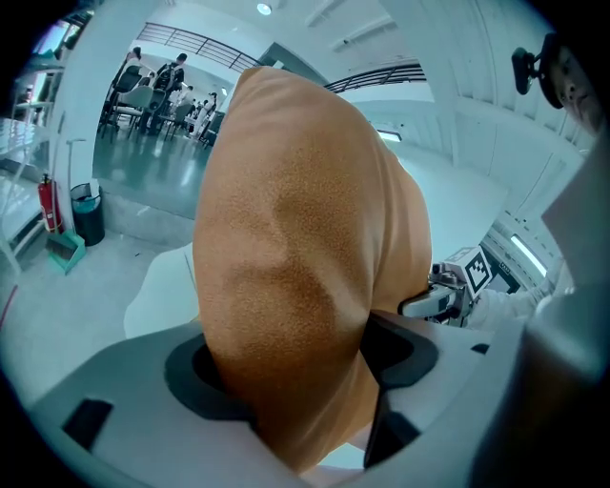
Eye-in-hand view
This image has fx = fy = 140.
[request] Compute the depth of pixel [412, 134] in camera coordinates. Answer in feet. Round it. Leave out the unit.
[reply] 7
[request] Find the real distance, not the image one, between pixel [409, 151] and pixel [437, 201]. Answer in feet. Round it. Leave out the unit.
[reply] 4
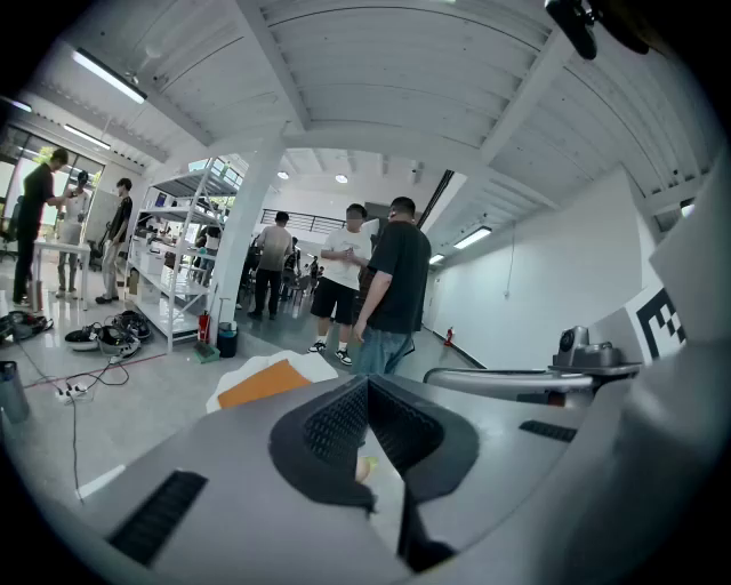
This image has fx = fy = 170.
[request] Compute the depth of the pillow located at [265, 383] in camera coordinates. Answer in feet. Round it. Leave out the unit.
[reply] 3
[request] Find the real distance, not the image one, between pixel [254, 305] and the pillow located at [265, 383]. Answer in feet. Round it. Leave out the unit.
[reply] 8
